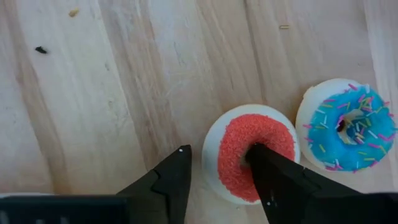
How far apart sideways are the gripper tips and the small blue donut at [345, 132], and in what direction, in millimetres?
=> Right by 66 mm.
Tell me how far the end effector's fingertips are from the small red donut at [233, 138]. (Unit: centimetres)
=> Roughly 2.2 cm.
